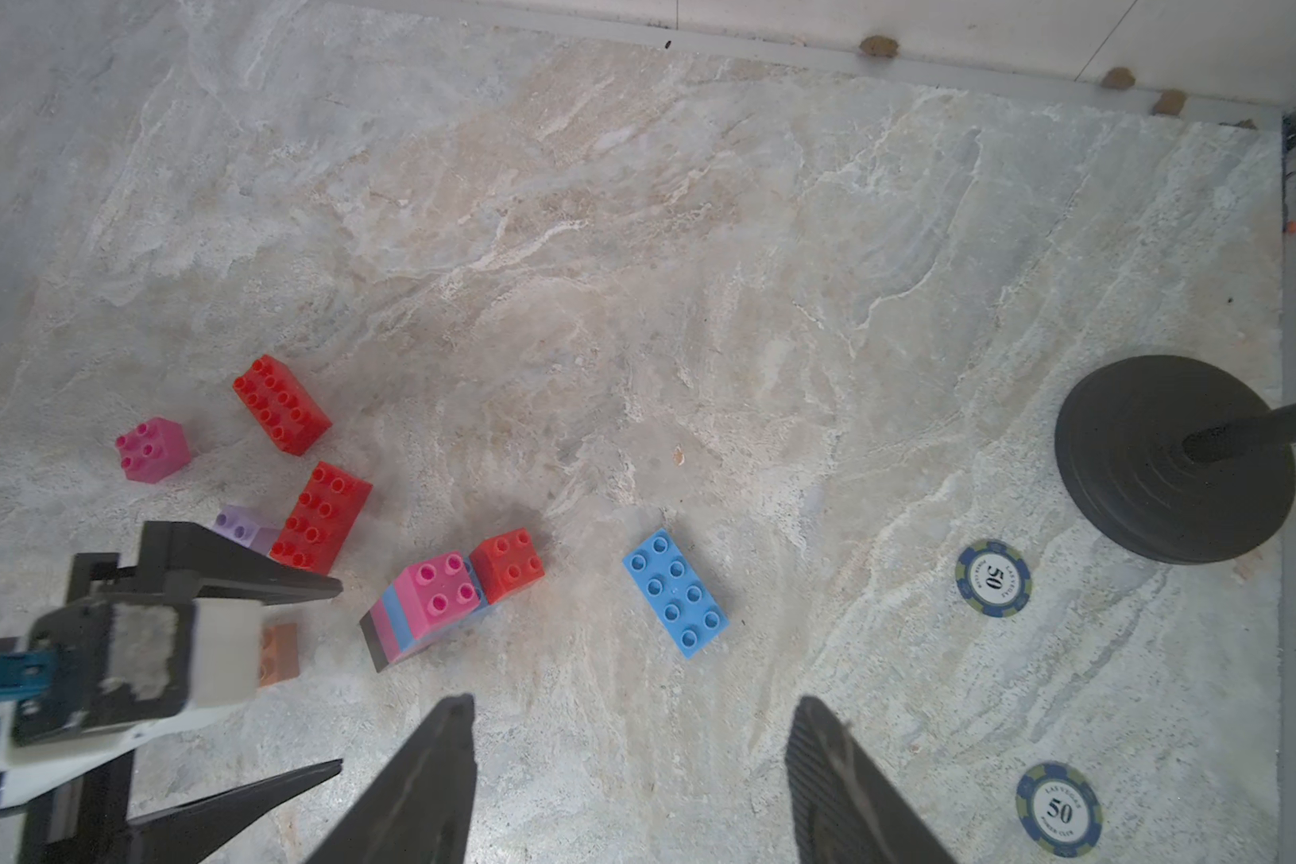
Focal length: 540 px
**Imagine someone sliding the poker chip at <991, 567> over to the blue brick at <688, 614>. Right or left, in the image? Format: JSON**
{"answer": "left"}

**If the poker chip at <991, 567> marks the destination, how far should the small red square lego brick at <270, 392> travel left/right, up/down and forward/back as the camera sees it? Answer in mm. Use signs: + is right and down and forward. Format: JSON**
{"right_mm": 464, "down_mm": 99, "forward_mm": -63}

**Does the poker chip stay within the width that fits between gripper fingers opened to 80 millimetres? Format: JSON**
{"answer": true}

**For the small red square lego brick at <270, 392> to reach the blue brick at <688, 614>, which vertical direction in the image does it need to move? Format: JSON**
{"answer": "down"}

